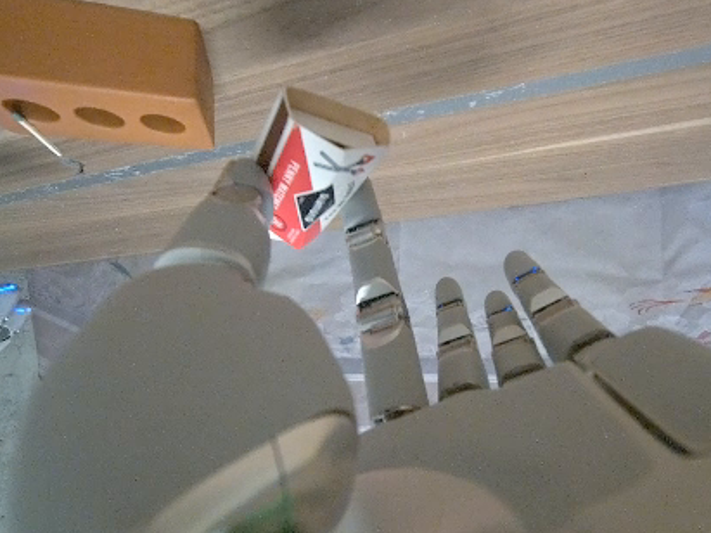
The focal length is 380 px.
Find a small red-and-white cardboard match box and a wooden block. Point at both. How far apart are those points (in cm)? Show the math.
Small red-and-white cardboard match box: at (326, 139), depth ≈ 11.7 cm
Wooden block: at (97, 68), depth ≈ 17.5 cm
Offset across the image ≈ 12.6 cm
Depth offset = 17.5 − 11.7 = 5.8 cm
Straight-line distance = √(offset across the image² + depth offset²) = √(12.6² + 5.8²) = 13.9 cm
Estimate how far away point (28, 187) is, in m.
0.374
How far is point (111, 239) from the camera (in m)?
0.566
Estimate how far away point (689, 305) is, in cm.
47.6
